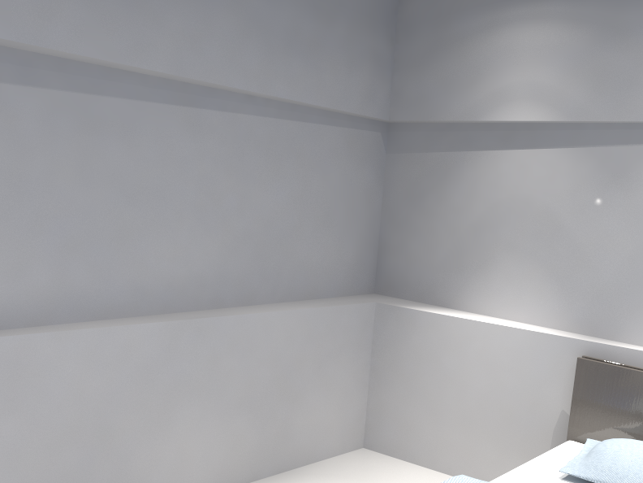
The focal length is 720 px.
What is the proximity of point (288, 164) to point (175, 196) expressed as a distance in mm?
772

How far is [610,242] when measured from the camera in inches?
144

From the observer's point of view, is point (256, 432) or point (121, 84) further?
point (256, 432)

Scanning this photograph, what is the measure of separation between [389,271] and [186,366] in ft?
5.46

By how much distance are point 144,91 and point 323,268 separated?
1.56 m

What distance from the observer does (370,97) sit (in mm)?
4285

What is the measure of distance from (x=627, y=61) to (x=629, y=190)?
63cm

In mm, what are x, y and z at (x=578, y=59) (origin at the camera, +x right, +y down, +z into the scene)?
(1318, -930, 3699)

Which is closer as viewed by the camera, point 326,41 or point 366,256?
point 326,41

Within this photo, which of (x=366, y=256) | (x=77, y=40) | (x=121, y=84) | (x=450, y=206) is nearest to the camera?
(x=77, y=40)

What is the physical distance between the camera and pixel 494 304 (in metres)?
4.10

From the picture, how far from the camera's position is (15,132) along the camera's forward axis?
2.82 metres

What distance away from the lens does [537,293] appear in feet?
12.9

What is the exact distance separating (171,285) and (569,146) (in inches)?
85.8

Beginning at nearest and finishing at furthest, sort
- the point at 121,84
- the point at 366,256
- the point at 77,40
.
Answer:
the point at 77,40 < the point at 121,84 < the point at 366,256

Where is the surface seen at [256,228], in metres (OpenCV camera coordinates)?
(-0.34, -0.07, 3.83)

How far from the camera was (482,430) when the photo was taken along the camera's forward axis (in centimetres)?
394

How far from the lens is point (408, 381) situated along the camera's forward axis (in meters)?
4.20

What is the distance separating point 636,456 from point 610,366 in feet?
1.92

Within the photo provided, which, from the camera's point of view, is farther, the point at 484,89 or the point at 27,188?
the point at 484,89

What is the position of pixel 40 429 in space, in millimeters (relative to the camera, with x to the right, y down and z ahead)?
(-1135, 758, 2900)

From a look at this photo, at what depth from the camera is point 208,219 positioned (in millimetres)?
3579

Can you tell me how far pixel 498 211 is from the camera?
4.09 meters
